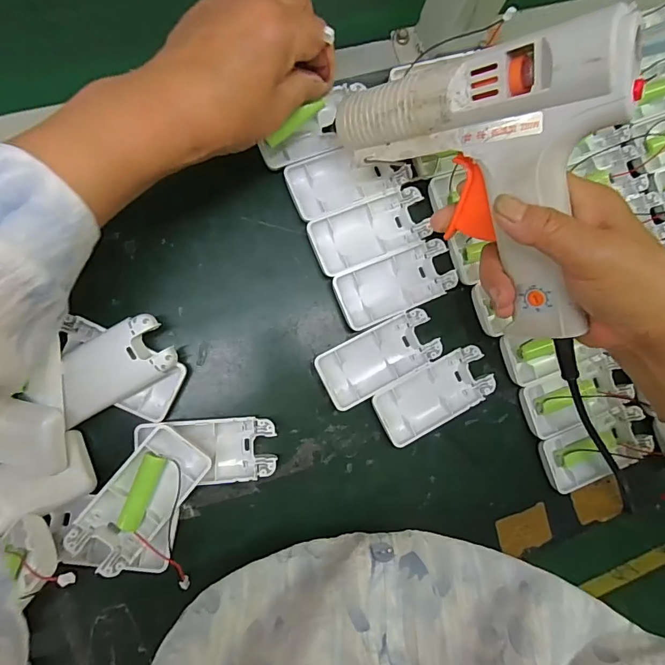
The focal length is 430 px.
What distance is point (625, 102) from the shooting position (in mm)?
194

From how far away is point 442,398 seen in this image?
0.342 meters

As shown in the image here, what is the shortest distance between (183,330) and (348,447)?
6.04 inches

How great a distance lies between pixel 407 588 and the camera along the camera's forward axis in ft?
0.800

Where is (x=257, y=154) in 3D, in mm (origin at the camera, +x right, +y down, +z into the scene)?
(-57, -134, 322)

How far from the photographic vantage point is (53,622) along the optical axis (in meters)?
0.289

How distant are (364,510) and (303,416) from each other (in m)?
0.087

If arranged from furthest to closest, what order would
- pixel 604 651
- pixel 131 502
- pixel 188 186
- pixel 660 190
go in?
1. pixel 660 190
2. pixel 188 186
3. pixel 131 502
4. pixel 604 651

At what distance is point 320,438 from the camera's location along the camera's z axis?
32.8 cm

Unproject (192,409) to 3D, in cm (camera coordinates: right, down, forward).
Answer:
(-10.3, 5.7, 31.5)

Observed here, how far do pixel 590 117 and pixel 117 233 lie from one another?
304 mm

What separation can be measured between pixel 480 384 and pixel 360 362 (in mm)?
97

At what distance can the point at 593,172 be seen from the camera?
1.180ft

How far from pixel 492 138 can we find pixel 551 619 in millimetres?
258

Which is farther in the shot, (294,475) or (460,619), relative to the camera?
(294,475)

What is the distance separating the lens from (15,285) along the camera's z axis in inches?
7.19

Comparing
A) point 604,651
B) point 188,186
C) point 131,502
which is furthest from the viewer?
point 188,186

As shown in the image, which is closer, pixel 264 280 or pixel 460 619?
pixel 460 619

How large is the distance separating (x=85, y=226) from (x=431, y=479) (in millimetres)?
292

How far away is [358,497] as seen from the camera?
33.0cm

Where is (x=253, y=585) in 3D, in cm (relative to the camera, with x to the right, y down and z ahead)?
(-4.6, 14.7, 24.8)

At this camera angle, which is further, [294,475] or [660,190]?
[660,190]

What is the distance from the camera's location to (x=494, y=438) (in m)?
0.351
